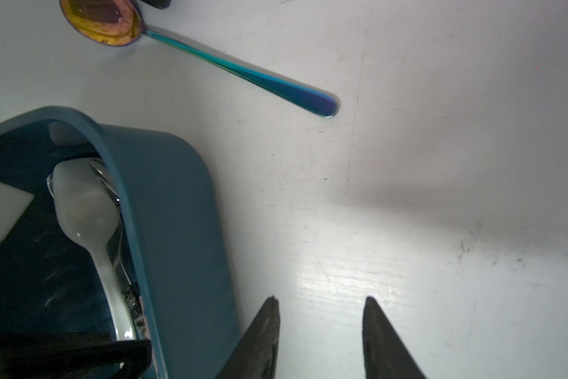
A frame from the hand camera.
<question>Which way does the white spoon near (88, 215) have to go in the picture to reach the iridescent spoon near (102, 13)? Up or down?</question>
<answer>up</answer>
<question>Which horizontal direction should the white spoon near (88, 215) be moved so that it is in the centre of the image, not off to one side?</question>
<answer>right</answer>
<question>Would the gripper need to travel left to come in line with the iridescent spoon near (102, 13), which stays still?</question>
<answer>yes</answer>
